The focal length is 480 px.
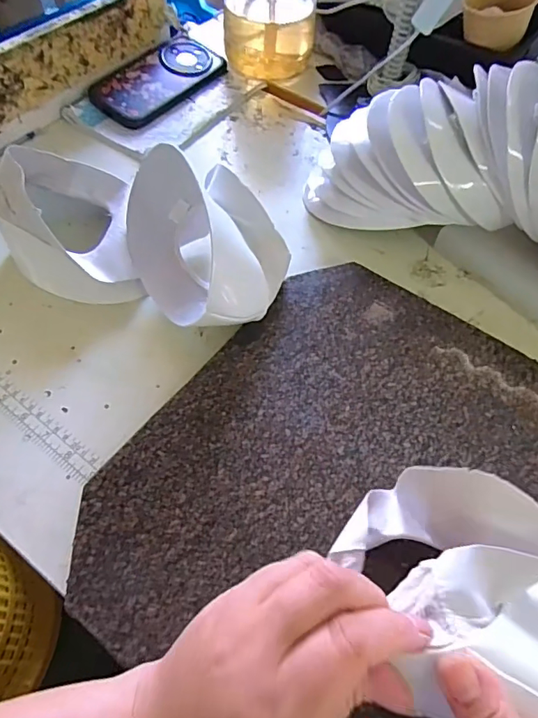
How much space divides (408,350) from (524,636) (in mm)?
216

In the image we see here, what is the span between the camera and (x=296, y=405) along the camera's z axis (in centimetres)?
35.9

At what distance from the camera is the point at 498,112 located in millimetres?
366

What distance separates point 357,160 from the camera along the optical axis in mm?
429

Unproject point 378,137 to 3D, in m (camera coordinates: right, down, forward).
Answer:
(0.092, -0.185, 0.402)

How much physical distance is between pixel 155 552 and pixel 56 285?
0.253m

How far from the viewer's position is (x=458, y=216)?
1.369ft

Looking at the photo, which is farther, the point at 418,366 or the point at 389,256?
the point at 389,256

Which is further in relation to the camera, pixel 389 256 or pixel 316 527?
pixel 389 256

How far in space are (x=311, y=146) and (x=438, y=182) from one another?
0.204 meters

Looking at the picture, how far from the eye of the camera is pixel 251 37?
61.0 centimetres

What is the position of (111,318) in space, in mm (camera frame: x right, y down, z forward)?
(-135, -35, 412)

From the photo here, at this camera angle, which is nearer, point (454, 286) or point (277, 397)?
point (277, 397)

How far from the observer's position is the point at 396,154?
1.290 ft

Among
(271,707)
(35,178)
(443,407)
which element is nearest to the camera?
(271,707)

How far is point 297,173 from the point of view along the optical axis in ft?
1.727

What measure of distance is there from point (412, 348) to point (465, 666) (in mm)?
241

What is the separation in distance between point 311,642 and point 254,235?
28.7cm

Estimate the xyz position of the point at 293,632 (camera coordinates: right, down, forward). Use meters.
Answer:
(0.009, 0.100, 0.175)

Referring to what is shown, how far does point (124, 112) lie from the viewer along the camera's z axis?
1.811ft

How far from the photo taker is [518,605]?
0.231 m

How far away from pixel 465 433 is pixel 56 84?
56.6cm

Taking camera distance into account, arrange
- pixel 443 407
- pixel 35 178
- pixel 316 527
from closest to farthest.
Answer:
pixel 316 527
pixel 443 407
pixel 35 178
